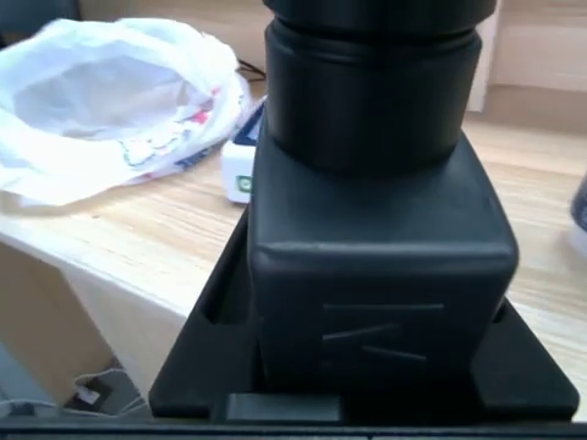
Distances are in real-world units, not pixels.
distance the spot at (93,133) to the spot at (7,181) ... 17.4cm
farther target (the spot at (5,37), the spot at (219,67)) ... the spot at (5,37)
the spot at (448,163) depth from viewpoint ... 6.8cm
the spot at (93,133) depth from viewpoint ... 59.4cm
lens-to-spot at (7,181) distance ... 44.3cm
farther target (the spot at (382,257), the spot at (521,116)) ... the spot at (521,116)
